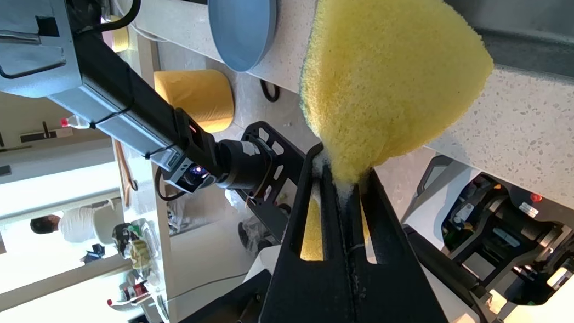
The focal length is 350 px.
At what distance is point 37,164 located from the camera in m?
3.06

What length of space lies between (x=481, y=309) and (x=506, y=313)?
0.73 meters

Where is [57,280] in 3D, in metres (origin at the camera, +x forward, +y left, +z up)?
(3.497, 2.231, -1.162)

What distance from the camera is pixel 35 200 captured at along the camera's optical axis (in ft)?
10.40

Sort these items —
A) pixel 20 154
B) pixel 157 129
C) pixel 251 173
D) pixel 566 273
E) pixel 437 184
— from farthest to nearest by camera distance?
pixel 20 154 > pixel 437 184 > pixel 566 273 > pixel 251 173 > pixel 157 129

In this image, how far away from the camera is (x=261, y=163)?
24.54 inches

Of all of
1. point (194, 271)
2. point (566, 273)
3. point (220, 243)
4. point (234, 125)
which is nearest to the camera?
point (566, 273)

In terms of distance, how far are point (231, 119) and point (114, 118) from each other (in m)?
2.17

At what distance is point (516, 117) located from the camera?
303 mm

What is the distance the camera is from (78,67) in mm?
314

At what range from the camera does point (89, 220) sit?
11.423 feet

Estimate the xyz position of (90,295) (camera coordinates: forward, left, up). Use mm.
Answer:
(3534, 1938, -1325)

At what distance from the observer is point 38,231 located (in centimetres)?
359.8

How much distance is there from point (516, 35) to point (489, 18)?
0.148 ft

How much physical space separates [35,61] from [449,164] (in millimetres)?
1030

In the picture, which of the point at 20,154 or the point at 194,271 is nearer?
the point at 194,271

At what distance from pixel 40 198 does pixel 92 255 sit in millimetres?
960

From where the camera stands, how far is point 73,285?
3.52 m

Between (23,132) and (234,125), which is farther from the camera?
(23,132)

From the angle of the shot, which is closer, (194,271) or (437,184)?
(437,184)

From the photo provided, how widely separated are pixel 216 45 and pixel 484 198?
2.723 ft

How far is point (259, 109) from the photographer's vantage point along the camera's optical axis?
2285 millimetres

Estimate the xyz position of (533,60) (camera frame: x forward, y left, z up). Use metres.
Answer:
(0.332, -0.240, 0.099)
